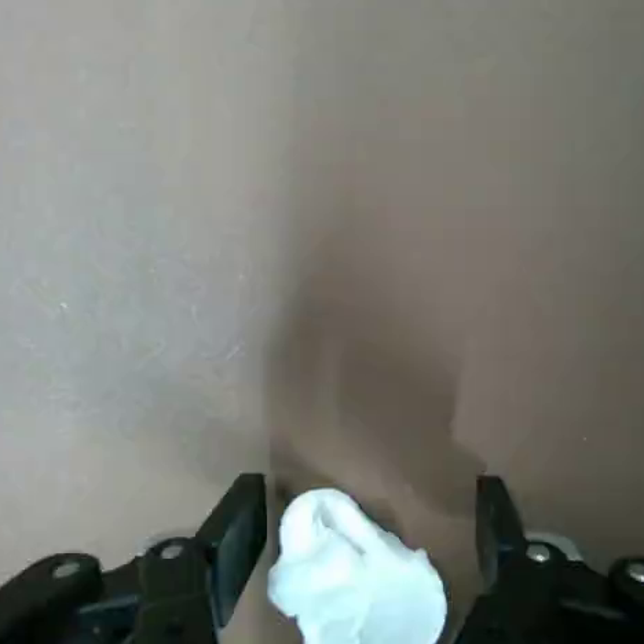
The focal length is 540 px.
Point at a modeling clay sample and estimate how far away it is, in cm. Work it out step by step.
Location: (355, 585)
Endpoints: (271, 567), (434, 567)
Apparent size = 434 − 271 = 163 px
Physical size ≈ 4.4 cm
Depth = focal length × physical size / apparent size = 540 × 4.4 / 163 = 14.6 cm
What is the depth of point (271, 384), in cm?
15.3
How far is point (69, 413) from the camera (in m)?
0.162
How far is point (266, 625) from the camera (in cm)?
17.6
